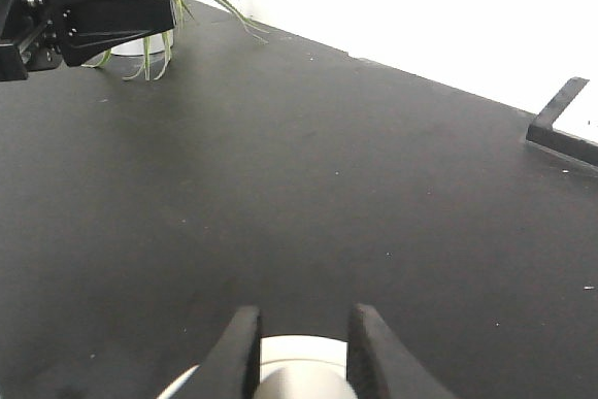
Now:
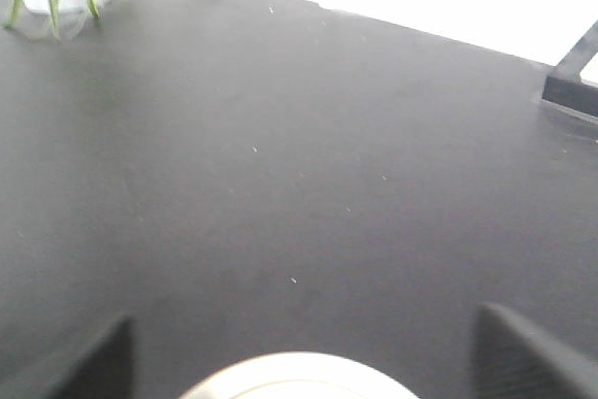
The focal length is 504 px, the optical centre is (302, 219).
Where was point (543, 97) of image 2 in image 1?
[527, 138]
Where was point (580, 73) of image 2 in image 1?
[552, 124]
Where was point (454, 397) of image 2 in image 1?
[487, 309]
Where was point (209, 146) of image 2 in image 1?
[303, 170]
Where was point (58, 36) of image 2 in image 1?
[148, 76]
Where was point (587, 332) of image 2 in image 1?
[556, 279]
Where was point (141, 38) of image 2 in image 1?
[215, 81]
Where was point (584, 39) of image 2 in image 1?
[554, 100]
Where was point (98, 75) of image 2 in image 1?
[196, 113]
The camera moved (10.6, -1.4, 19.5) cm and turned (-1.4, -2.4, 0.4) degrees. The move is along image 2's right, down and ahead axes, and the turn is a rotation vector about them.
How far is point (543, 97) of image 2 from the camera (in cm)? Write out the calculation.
Same point in image 1: (527, 138)
Lens distortion: small
With the camera's turn undone = (527, 138) rotated by (1.4, 2.4, -0.4) degrees = (553, 122)
Parallax in y = 122 − 97 = 25 px
Pixels from centre = 122 − 219 = -97 px
Depth = (focal length × move down − pixels from centre × move ahead) ÷ parallax = (504 × (-1.4) − (-97) × 19.5) ÷ 25 = (-705.6 − (-1891.5)) ÷ 25 = 1185.9 ÷ 25 = 47.4 cm
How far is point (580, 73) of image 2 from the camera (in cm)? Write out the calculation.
Same point in image 1: (552, 124)
Lens distortion: small
With the camera's turn undone = (552, 124) rotated by (1.4, 2.4, -0.4) degrees = (579, 107)
Parallax in y = 107 − 73 = 34 px
Pixels from centre = 107 − 219 = -112 px
Depth = (focal length × move down − pixels from centre × move ahead) ÷ parallax = (504 × (-1.4) − (-112) × 19.5) ÷ 34 = (-705.6 − (-2184)) ÷ 34 = 1478.4 ÷ 34 = 43.5 cm
